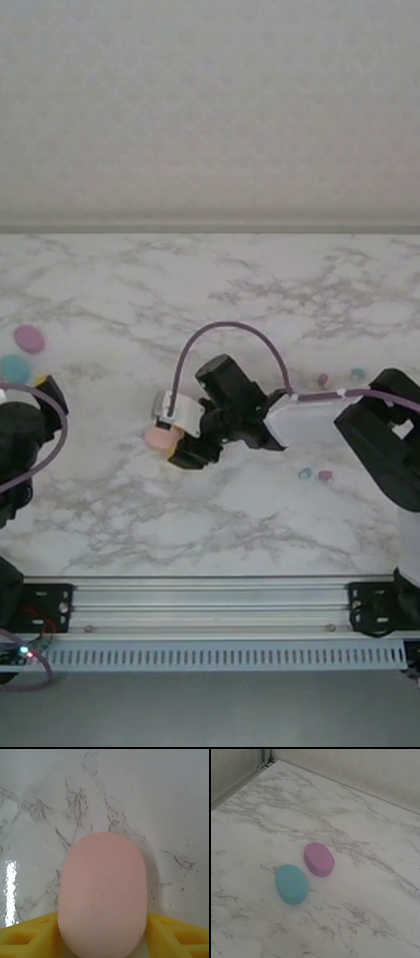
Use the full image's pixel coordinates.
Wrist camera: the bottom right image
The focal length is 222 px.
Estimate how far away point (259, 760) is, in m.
0.58
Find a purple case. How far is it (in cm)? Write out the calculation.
Pixel: (319, 859)
Edges: (308, 843), (329, 874)
Apparent size = √((329 − 308)² + (874 − 843)²) = 37 px
Real size ≈ 6.1 cm
Distance = focal length × real size ÷ apparent size = 222 × 6.1 ÷ 37 = 36.6 cm
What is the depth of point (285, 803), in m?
0.46
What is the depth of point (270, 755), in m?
0.59
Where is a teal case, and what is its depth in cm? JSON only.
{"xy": [291, 883], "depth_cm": 31.0}
